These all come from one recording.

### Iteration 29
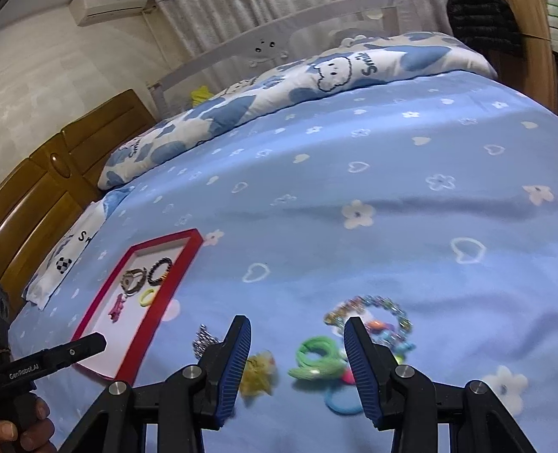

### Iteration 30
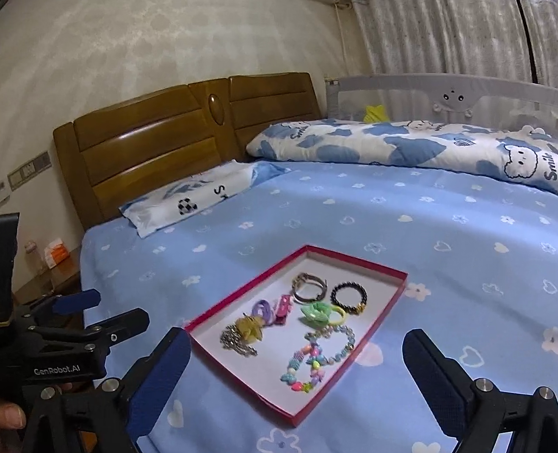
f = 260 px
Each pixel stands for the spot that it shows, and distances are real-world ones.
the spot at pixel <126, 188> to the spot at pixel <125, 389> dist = 1.253 m
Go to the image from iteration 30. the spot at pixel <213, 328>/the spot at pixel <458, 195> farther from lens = the spot at pixel <458, 195>
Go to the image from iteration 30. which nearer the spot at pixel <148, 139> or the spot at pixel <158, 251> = the spot at pixel <158, 251>
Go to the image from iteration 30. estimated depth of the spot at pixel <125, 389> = 0.060 m
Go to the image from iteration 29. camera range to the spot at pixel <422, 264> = 0.224 m
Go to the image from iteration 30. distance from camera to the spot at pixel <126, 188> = 1.085 m
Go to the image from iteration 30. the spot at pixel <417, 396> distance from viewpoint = 0.206 m
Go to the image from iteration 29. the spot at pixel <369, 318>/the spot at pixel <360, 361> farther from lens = the spot at pixel <369, 318>
